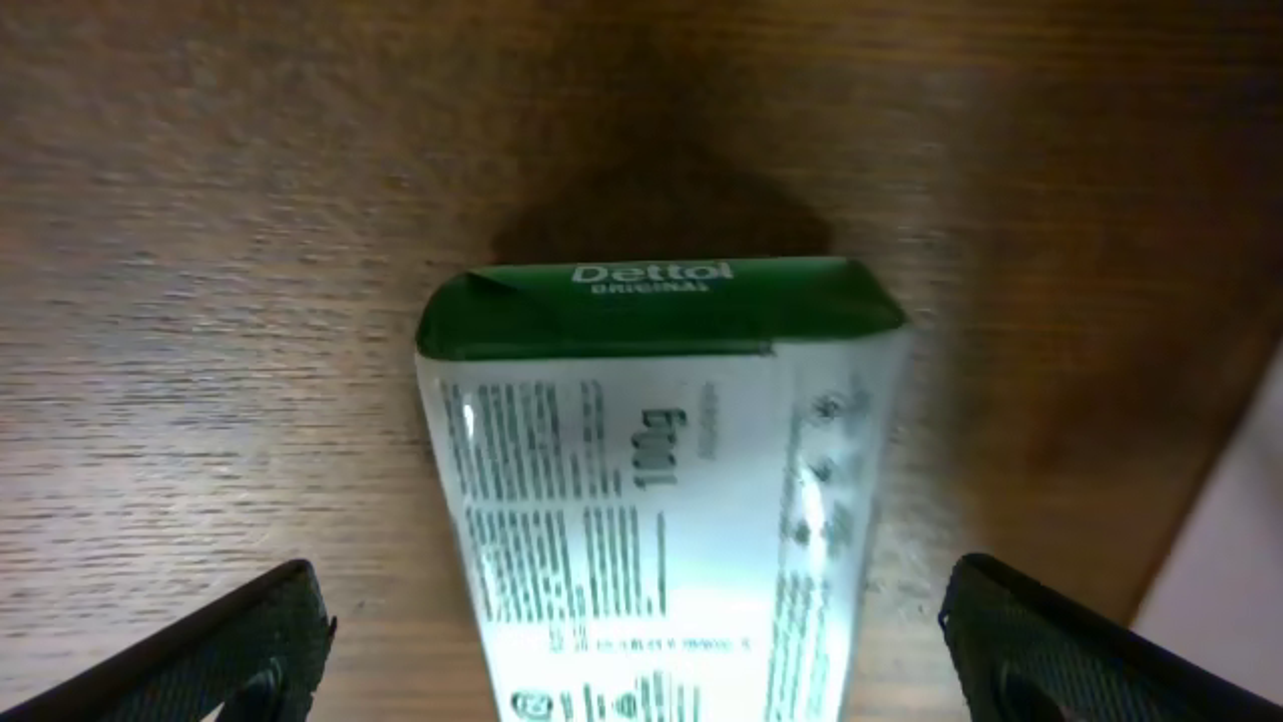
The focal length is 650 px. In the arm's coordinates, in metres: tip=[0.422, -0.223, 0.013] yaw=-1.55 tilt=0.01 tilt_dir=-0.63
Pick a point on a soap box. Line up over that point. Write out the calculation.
Soap box: pixel (664, 482)
Spot straight below the gripper: (636, 592)
Offset right in the image ≈ 0.003 m
Offset up in the image ≈ 0.026 m
Image right, in the arm's axes = (cos(yaw), sin(yaw)) = (cos(-1.55), sin(-1.55)) = (0.021, -1.000)
Image up, in the arm's axes = (-sin(yaw), cos(yaw)) = (1.000, 0.021)
Move = offset right * image right + offset up * image up = 0.003 * (0.021, -1.000) + 0.026 * (1.000, 0.021) = (0.026, -0.002) m
Goal = tip + move = (0.422, -0.223) + (0.026, -0.002) = (0.448, -0.225) m
Distance to move = sqrt(0.026^2 + (-0.002)^2) = 0.026 m
Already lined up (within 0.02 m)? 0.026 >= 0.02, so no
